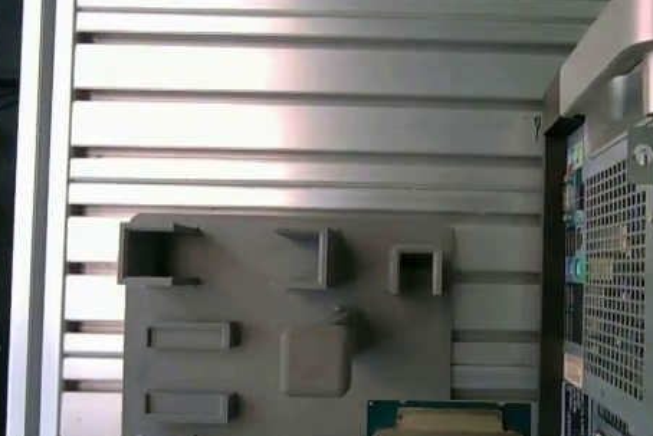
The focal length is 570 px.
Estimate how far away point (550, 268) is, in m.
0.374
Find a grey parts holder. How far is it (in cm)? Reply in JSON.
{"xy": [258, 364], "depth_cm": 38.0}
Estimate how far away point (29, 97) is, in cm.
39.0
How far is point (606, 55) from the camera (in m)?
0.256
